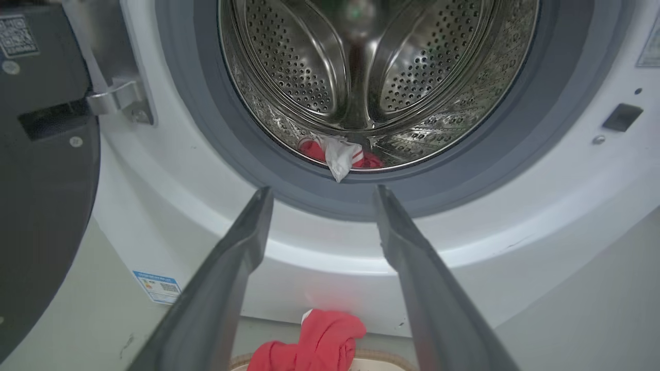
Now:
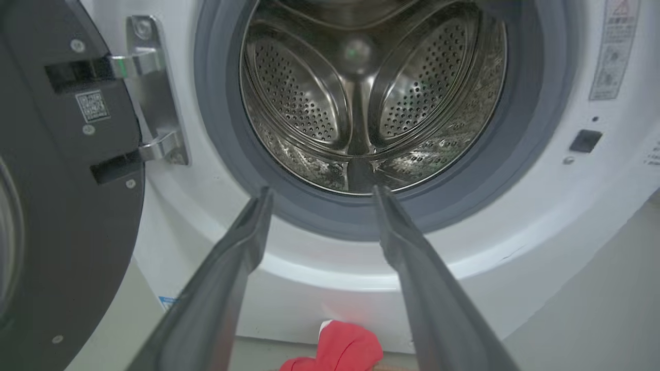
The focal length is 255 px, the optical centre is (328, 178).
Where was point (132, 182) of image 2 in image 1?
[77, 140]
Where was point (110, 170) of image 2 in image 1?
[52, 124]
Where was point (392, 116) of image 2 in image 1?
[394, 88]
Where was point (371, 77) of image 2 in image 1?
[374, 42]
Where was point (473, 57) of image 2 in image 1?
[488, 26]
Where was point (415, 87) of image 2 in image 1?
[422, 57]
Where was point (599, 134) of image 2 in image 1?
[639, 110]
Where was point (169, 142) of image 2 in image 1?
[127, 95]
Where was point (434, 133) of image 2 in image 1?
[438, 109]
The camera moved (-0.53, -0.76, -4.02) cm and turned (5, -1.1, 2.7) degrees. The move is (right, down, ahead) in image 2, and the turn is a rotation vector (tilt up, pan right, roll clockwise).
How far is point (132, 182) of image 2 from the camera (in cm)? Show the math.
In image 1: (77, 140)
Lens distortion: too large to triangulate
Estimated depth ≈ 22.8 cm
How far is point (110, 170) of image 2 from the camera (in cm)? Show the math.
In image 1: (52, 124)
Lens distortion: too large to triangulate
Estimated depth ≈ 21.4 cm
